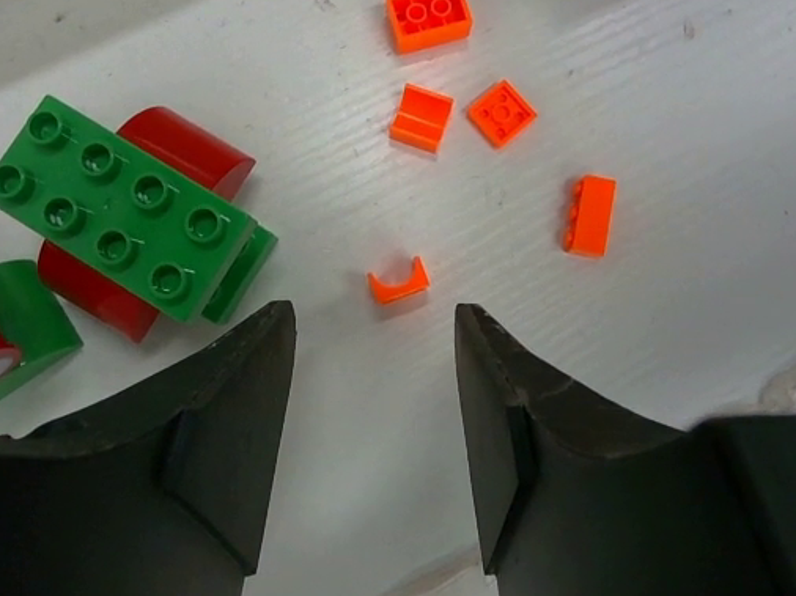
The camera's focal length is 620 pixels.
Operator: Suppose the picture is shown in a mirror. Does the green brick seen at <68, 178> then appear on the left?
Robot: no
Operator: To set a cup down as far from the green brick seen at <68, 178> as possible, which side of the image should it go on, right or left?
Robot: right
